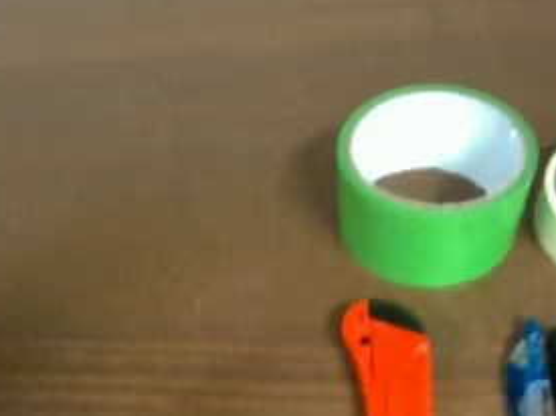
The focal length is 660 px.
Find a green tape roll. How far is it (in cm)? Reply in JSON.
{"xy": [429, 126], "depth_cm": 34.0}
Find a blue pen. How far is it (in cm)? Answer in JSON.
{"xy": [528, 360], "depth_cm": 27.9}
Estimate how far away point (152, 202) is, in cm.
37.1
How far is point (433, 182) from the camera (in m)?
0.36
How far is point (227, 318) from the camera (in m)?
0.32
